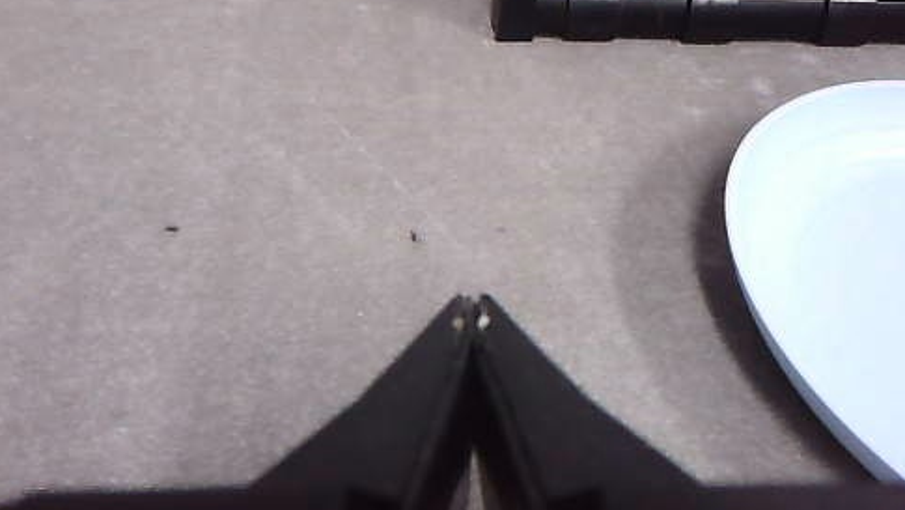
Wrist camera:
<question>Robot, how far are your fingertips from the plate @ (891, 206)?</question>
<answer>22.2 cm.</answer>
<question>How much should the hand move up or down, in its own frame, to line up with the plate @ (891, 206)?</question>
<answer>Down: 5.0 cm.</answer>
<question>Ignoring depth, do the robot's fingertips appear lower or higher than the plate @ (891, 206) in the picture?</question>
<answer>Lower.</answer>
